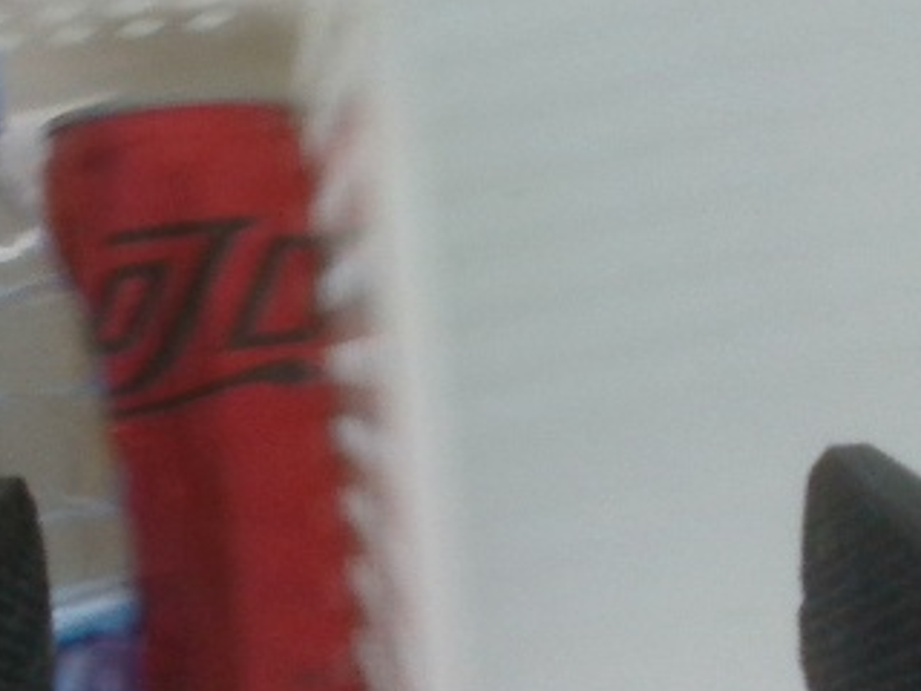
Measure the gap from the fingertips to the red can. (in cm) 13.9
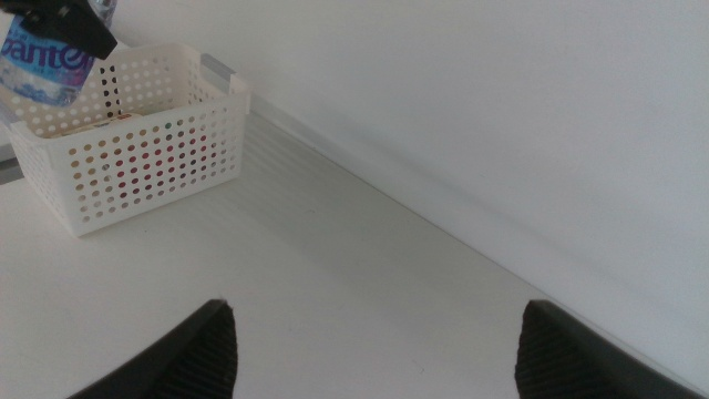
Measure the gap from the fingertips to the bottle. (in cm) 41.7
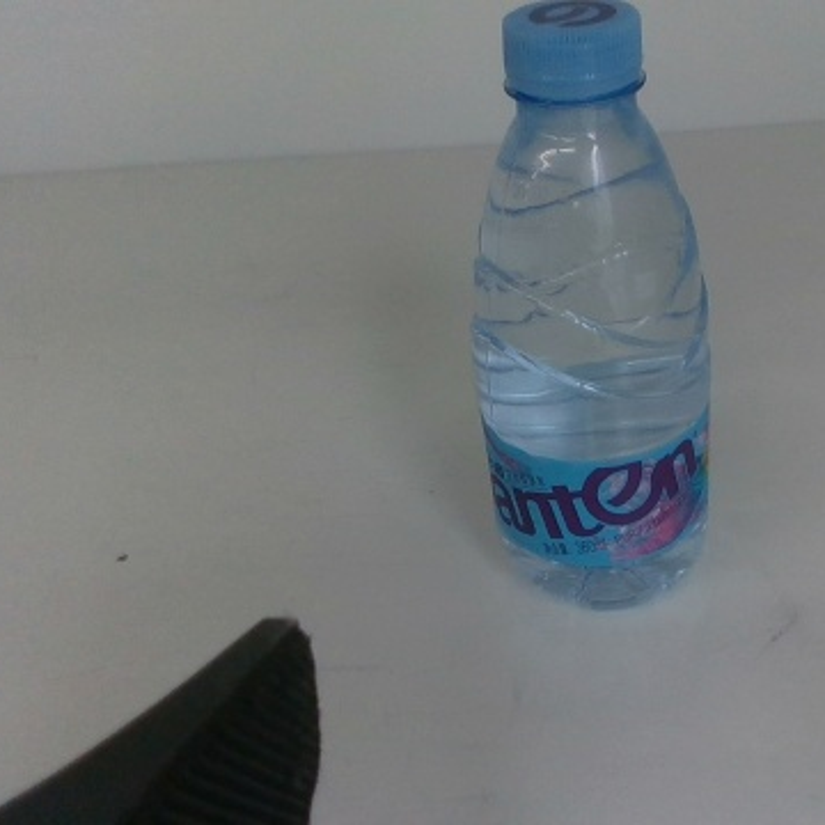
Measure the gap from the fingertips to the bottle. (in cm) 14.7
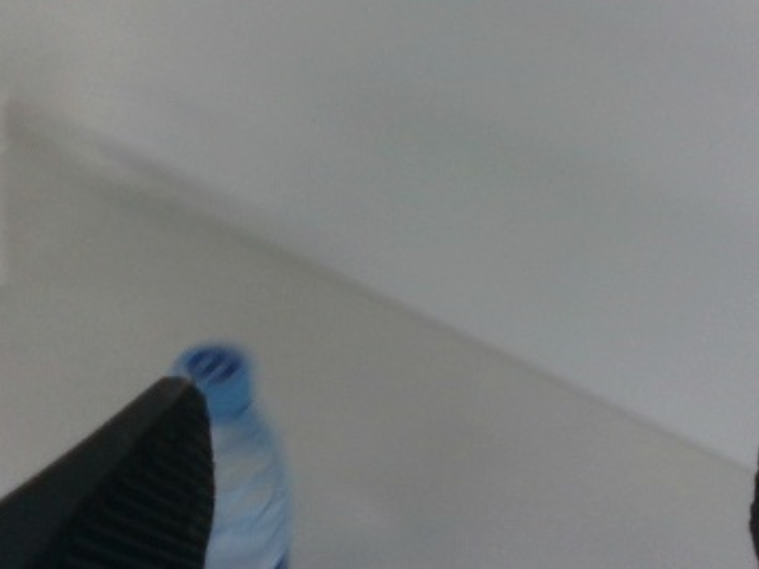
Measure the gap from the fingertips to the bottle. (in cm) 30.7
